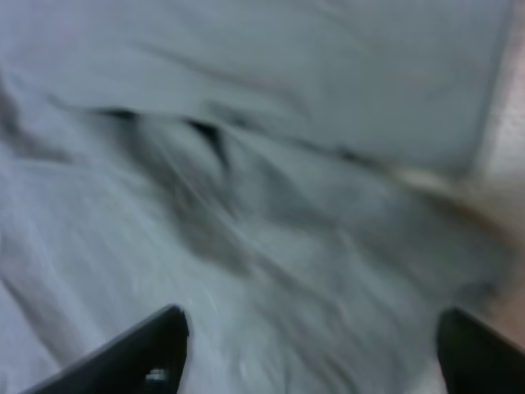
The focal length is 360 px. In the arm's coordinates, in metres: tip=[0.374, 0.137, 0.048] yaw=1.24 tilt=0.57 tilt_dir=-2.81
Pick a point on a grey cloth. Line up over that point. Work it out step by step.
Grey cloth: pixel (143, 211)
Going straight down, the gripper lands at: (364, 280)
Error right in the image ≈ -0.128 m
Error up in the image ≈ 0.027 m
Image right, in the arm's axes = (cos(yaw), sin(yaw)) = (cos(1.24), sin(1.24)) = (0.325, 0.946)
Image up, in the arm's axes = (-sin(yaw), cos(yaw)) = (-0.946, 0.325)
Move = error right · image right + error up · image up = -0.128 · (0.325, 0.946) + 0.027 · (-0.946, 0.325) = (-0.067, -0.112) m
Target = tip + move = (0.374, 0.137) + (-0.067, -0.112) = (0.307, 0.025) m
Distance to move = √((-0.067)² + (-0.112)²) = 0.131 m
Lined up before the move (within 0.02 m)? 0.131 ≥ 0.02, so no
